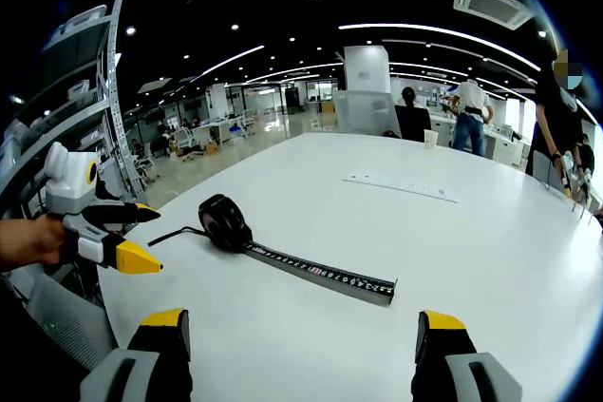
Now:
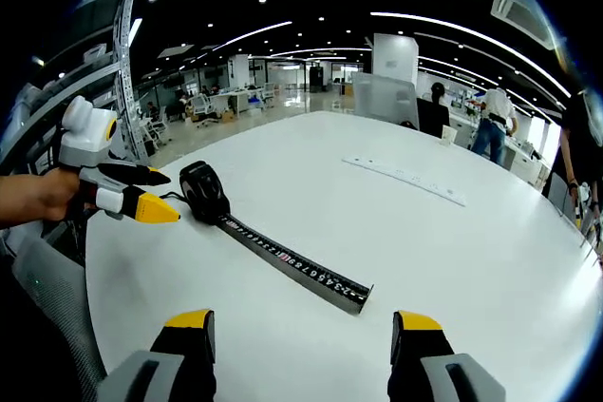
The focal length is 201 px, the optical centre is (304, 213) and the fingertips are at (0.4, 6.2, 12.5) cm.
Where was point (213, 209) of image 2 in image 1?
[236, 239]
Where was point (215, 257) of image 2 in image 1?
[243, 281]
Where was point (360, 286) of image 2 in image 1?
[386, 282]
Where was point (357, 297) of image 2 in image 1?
[386, 291]
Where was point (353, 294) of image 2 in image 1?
[382, 289]
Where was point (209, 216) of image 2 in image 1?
[234, 245]
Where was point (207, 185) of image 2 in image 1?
[231, 216]
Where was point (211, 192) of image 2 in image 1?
[235, 222]
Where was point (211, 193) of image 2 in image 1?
[235, 223]
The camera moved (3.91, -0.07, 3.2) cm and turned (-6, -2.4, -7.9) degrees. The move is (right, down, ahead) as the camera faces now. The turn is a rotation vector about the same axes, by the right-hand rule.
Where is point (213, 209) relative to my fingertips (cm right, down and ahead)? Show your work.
In image 1: (236, 239)
Lens distortion: too large to triangulate
Estimated depth ≈ 27.1 cm
Right of the camera ≈ -13.2 cm
Down from the camera ≈ -0.6 cm
From the fingertips = (right, down, depth) − fingertips = (-13.2, -0.6, 27.1) − (0.4, 6.2, 12.5) = (-13.6, -6.8, 14.6) cm
Is that point where the fingertips would close? no
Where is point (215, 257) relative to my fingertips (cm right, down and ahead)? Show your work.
In image 1: (243, 281)
Lens distortion: too large to triangulate
Estimated depth ≈ 23.2 cm
Right of the camera ≈ -11.2 cm
Down from the camera ≈ 5.4 cm
From the fingertips = (right, down, depth) − fingertips = (-11.2, 5.4, 23.2) − (0.4, 6.2, 12.5) = (-11.6, -0.8, 10.7) cm
Is that point where the fingertips would close? no
